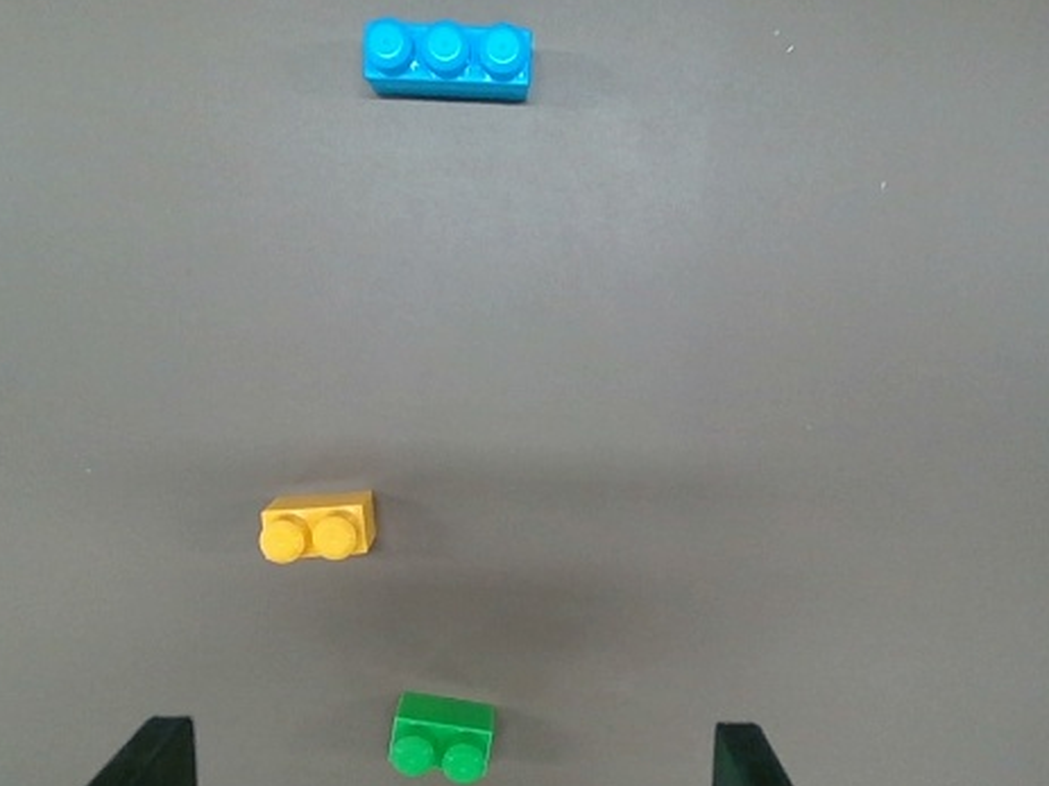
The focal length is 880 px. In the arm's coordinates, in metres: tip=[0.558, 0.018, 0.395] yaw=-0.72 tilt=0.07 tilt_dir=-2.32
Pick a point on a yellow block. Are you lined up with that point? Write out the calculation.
Yellow block: pixel (329, 524)
Spot straight below the gripper: (499, 404)
Gap right in the image ≈ -0.103 m
Gap up in the image ≈ -0.063 m
Image right, in the arm's axes = (cos(yaw), sin(yaw)) = (cos(-0.72), sin(-0.72)) = (0.752, -0.659)
Image up, in the arm's axes = (-sin(yaw), cos(yaw)) = (0.659, 0.752)
Move = gap right × image right + gap up × image up = -0.103 × (0.752, -0.659) + (-0.063) × (0.659, 0.752) = (-0.119, 0.021) m
Goal = tip + move = (0.558, 0.018) + (-0.119, 0.021) = (0.439, 0.039) m
Distance to move = √((-0.119)² + 0.021²) = 0.121 m
Lined up (within 0.02 m)? 0.121 ≥ 0.02, so no
